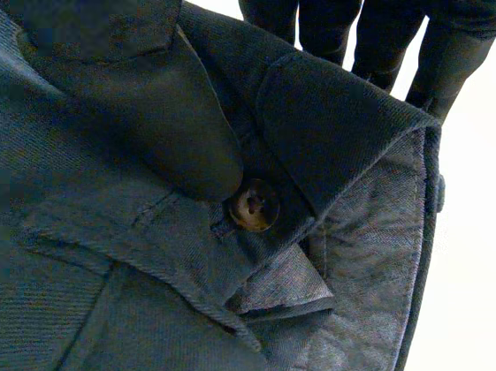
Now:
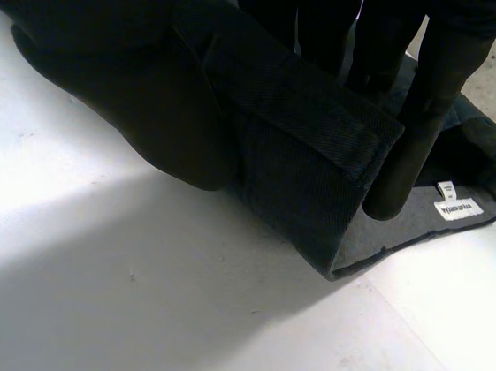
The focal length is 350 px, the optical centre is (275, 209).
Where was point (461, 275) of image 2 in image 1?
out of view
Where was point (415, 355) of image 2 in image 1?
out of view
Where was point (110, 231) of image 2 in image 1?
out of view
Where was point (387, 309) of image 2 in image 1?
out of view
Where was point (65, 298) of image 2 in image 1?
out of view
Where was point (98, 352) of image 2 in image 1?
out of view
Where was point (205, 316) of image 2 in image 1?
out of view
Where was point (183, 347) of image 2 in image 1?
out of view
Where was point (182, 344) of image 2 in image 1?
out of view
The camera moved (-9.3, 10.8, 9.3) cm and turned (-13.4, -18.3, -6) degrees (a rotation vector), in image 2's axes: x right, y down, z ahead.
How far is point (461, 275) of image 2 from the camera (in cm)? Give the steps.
Match in image 1: out of view, so can't triangulate
Estimated depth ≈ 23.5 cm
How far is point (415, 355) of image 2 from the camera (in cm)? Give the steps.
Match in image 1: out of view, so can't triangulate
Estimated depth ≈ 16.7 cm
